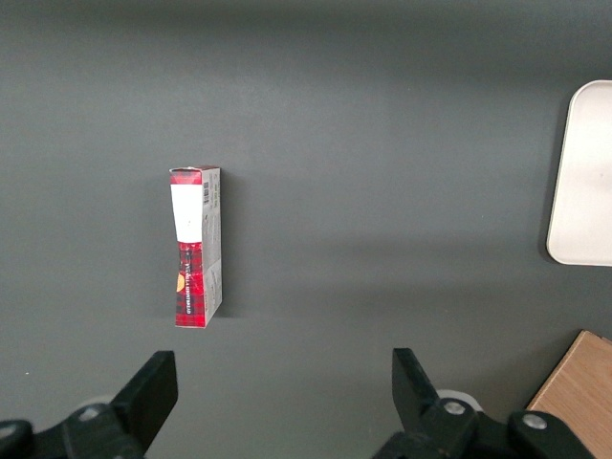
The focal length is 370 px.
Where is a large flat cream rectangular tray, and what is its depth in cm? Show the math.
Position in the image: (583, 172)
Edge pixels: (578, 90), (578, 265)
Span in pixels = 265 - 90 = 175 px
Physical span ≈ 24.9 cm
Depth = focal length · physical span / span in pixels = 370 · 24.9 / 175 = 52.6 cm
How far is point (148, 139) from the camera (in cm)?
51.0
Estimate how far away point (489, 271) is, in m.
0.553
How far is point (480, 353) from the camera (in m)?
0.577
